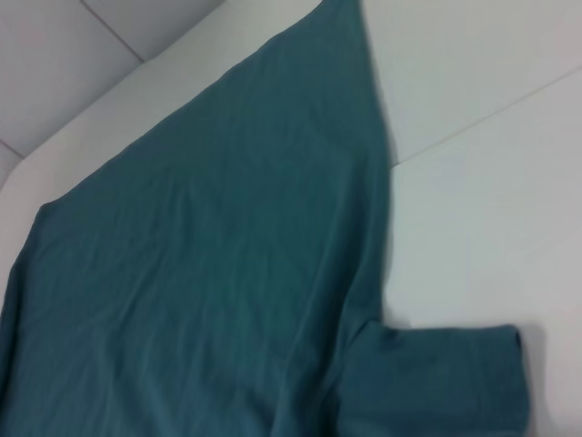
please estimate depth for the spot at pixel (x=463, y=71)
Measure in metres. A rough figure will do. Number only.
0.38
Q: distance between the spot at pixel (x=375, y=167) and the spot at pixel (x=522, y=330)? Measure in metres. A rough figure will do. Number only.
0.16
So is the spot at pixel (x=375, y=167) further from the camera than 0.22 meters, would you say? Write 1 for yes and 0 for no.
1
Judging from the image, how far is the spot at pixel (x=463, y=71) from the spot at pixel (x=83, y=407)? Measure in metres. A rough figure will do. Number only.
0.37
